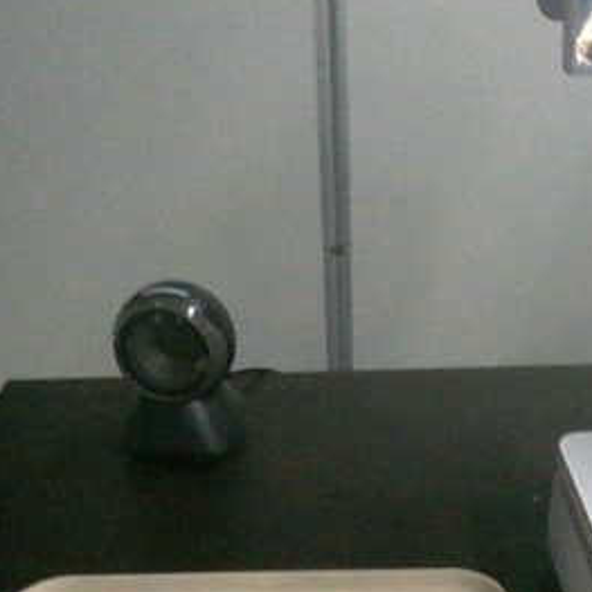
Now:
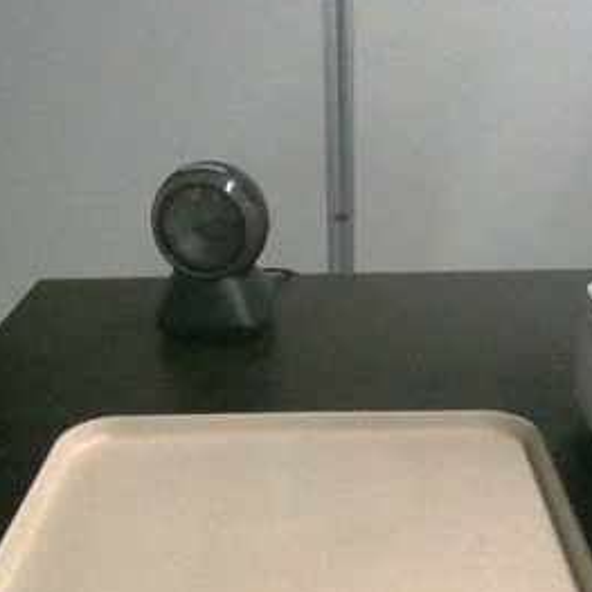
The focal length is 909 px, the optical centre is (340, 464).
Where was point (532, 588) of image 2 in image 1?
out of view
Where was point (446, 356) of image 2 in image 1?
[421, 484]
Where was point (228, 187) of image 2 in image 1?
[189, 313]
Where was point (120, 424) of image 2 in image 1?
[72, 585]
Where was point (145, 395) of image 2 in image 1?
[105, 537]
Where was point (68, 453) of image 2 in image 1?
out of view
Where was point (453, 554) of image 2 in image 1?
out of view
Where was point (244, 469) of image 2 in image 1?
out of view
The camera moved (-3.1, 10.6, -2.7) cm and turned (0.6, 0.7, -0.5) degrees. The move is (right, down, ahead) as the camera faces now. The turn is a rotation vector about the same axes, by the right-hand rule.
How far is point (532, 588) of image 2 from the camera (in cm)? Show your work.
Match in image 1: out of view, so can't triangulate
Depth by eye ≈ 44.6 cm
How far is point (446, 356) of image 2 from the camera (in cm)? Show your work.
Match in image 1: (421, 484)
Lens distortion: small
Corrected for the turn = (421, 484) rotated by (-0.6, -0.7, 0.5) degrees = (410, 494)
Disparity in y = 494 − 356 = 138 px
Pixels from centre = 494 − 464 = 30 px
Depth = (focal length × move down − pixels from centre × move ahead) ÷ disparity = (909 × 10.6 − 30 × (-2.7)) ÷ 138 = (9635.4 − (-81)) ÷ 138 = 9716.4 ÷ 138 = 70.4 cm
